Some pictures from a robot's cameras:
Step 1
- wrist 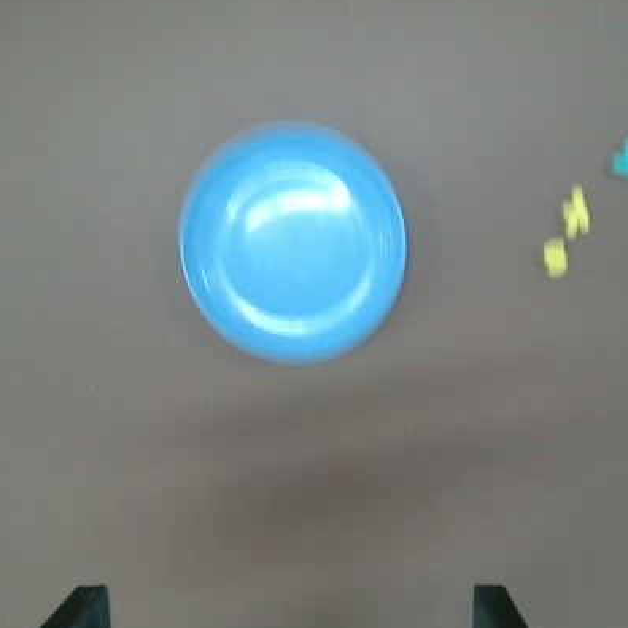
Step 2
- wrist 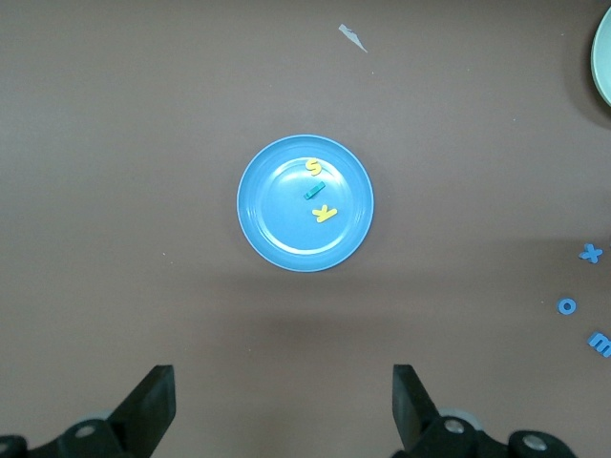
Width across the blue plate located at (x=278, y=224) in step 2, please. The blue plate located at (x=278, y=224) in step 2: about 7.9 inches.
